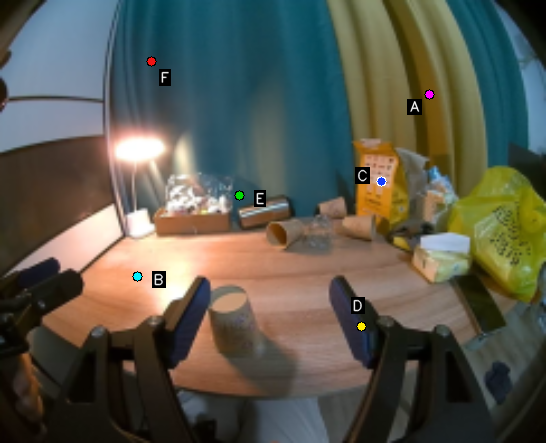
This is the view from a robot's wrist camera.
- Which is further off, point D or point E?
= point E
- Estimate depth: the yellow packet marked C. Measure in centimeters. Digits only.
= 50.1
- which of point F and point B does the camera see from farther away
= point F
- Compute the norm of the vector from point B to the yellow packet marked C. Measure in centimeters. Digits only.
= 65.9
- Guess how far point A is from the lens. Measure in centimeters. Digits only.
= 45.7
